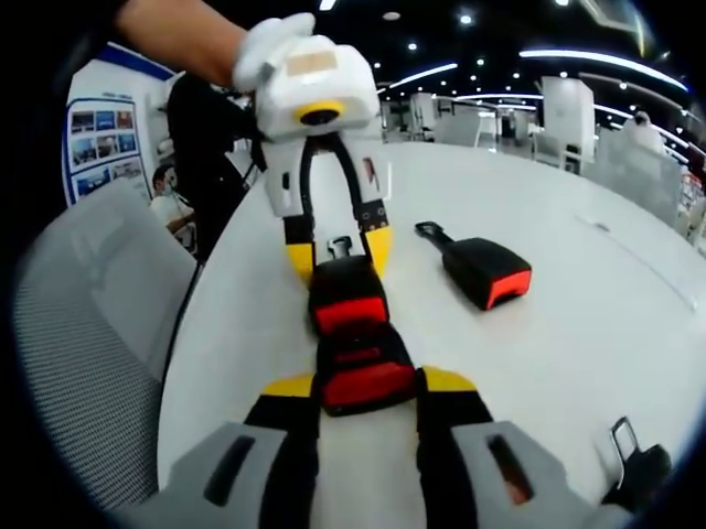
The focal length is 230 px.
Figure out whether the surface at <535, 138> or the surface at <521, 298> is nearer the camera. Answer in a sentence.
Comparing how far the surface at <521, 298> and the surface at <535, 138> are from the camera, the nearer is the surface at <521, 298>.
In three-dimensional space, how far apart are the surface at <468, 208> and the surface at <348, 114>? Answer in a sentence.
The Euclidean distance from the surface at <468, 208> to the surface at <348, 114> measures 0.273 metres.
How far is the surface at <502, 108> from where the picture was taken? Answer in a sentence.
The camera's distance to the surface at <502, 108> comes out to 3.923 metres.
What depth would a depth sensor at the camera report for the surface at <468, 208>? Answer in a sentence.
The surface at <468, 208> is at a depth of 0.324 metres.
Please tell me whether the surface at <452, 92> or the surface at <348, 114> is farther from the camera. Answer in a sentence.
Between the surface at <348, 114> and the surface at <452, 92>, the one that lies farther from the camera is the surface at <452, 92>.
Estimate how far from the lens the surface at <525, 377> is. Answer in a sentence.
Seen from the camera, the surface at <525, 377> lies at a depth of 0.105 metres.
